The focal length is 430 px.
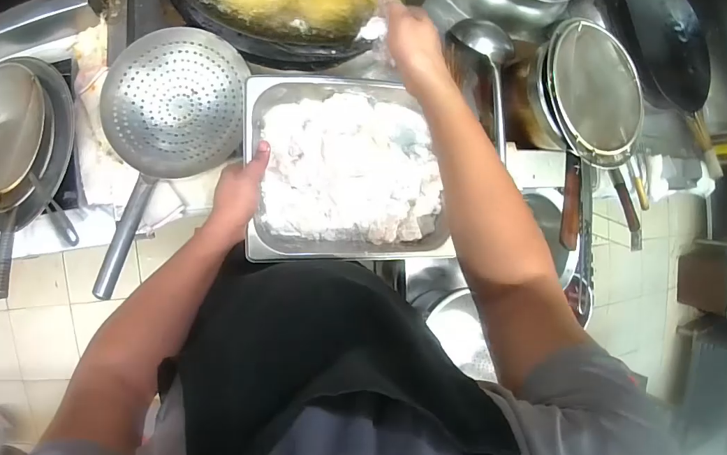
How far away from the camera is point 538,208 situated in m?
1.159

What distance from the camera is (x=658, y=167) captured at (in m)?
0.906

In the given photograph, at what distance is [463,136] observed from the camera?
438mm

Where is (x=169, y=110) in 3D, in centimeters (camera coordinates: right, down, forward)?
(-32.6, -21.1, 67.1)

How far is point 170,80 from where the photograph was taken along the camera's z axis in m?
0.661

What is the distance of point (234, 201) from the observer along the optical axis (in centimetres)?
53.4

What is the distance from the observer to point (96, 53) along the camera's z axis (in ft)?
2.096

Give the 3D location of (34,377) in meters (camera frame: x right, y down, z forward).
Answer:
(-1.219, 0.550, 1.189)

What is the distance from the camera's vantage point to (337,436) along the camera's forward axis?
0.243m

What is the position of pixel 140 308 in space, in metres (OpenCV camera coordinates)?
(-0.236, 0.084, 0.409)

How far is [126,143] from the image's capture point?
2.057 ft

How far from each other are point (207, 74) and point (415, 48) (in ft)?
1.369

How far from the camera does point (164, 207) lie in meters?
0.642
